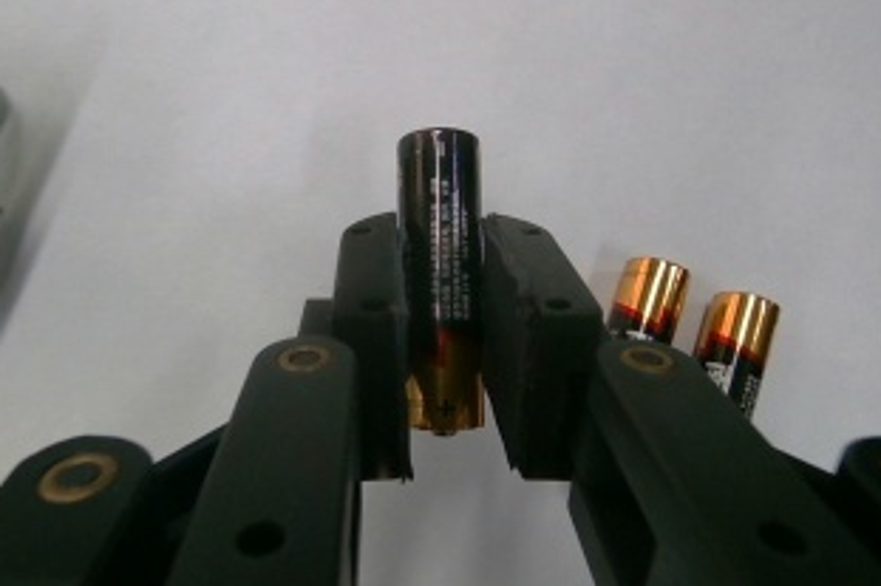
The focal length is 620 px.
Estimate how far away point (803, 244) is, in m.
0.15
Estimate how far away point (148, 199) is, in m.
0.14
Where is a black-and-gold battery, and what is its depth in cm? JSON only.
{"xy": [437, 151], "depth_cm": 10.8}
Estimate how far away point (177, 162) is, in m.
0.14
